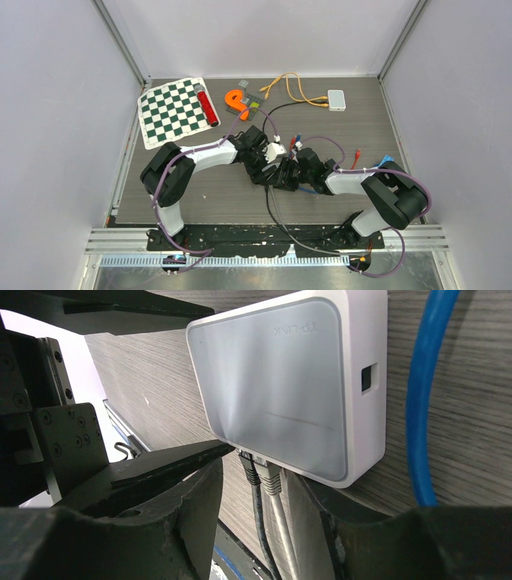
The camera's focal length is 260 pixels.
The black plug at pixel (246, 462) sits 16.0 cm from the camera.
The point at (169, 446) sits 34.7 cm from the camera.
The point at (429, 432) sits 8.7 cm from the camera.
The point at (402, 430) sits 9.4 cm from the camera.
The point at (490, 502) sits 8.0 cm from the camera.
